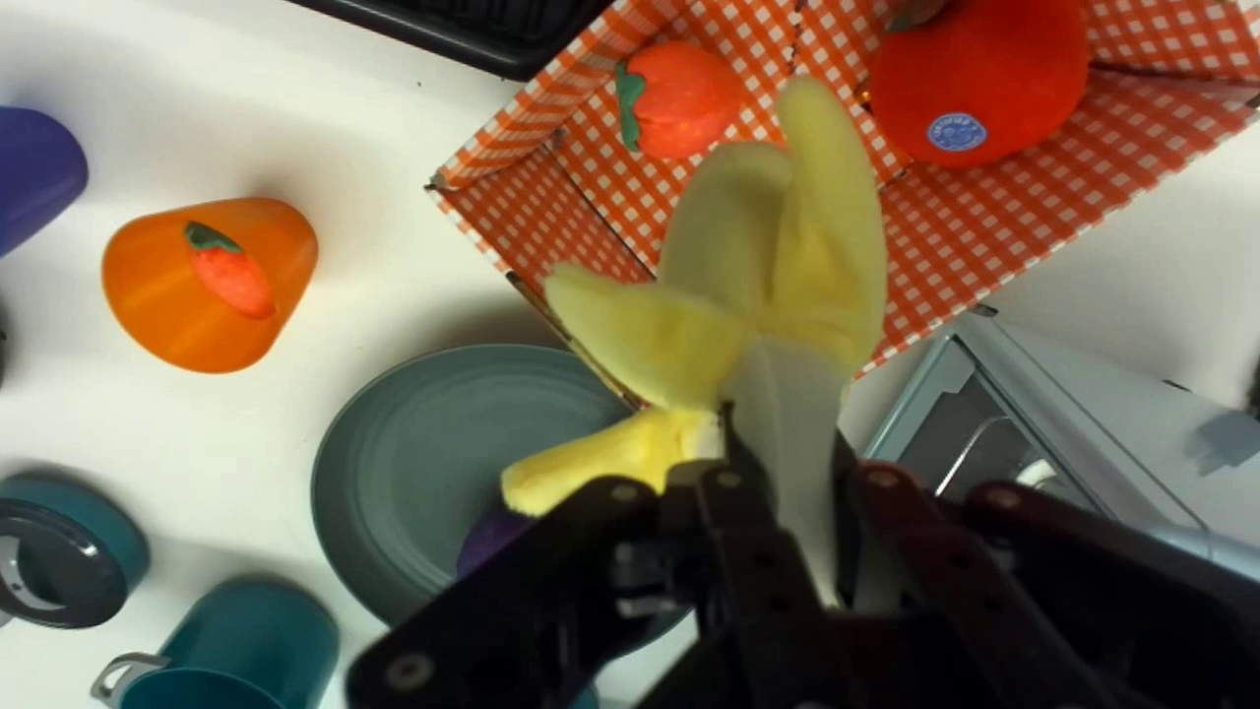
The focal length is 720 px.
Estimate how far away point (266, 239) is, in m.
0.337
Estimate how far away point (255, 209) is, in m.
0.356
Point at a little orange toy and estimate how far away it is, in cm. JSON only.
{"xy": [680, 90], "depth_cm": 30.1}
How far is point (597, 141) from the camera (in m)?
0.358
